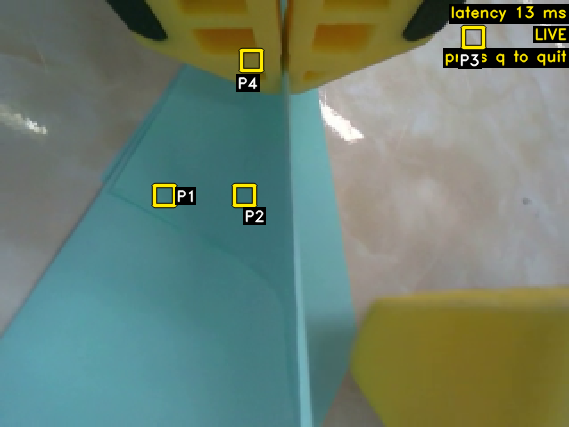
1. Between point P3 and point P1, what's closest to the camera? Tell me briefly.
That's point P1.
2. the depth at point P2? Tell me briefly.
It's roughly 10.5 cm from the lens.
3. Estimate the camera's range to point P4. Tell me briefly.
Close to 7.1 cm.
